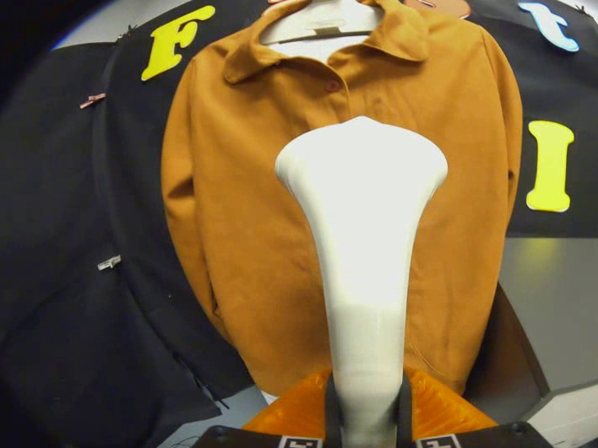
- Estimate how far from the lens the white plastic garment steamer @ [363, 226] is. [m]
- The camera is 0.114 m from the white plastic garment steamer @ [363, 226].
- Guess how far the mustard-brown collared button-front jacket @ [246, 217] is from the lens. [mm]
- About 308 mm.
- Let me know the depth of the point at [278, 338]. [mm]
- Around 334 mm.
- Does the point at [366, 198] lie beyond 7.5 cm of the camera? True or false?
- True
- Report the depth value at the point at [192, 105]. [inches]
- It's about 11.6 in away.
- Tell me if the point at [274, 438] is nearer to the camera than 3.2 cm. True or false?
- False
